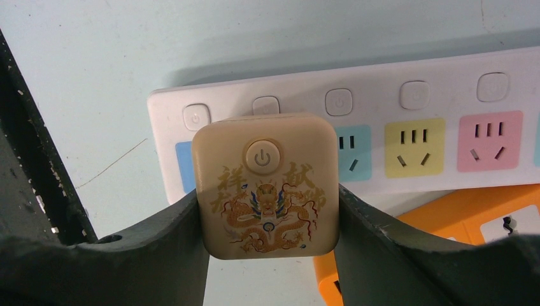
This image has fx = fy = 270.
To get to the white plastic power strip, must the rounded-square beige plug move right or left in the picture?
Right.
To reach where the rounded-square beige plug sits, must the white plastic power strip move closer to the camera or farther from the camera?
Closer.
If the robot picked up the rounded-square beige plug, which way would it have to carry it in the image to reach the white plastic power strip, down or up?
Up.
In terms of width, is the rounded-square beige plug larger than 10 centimetres?
Nope.
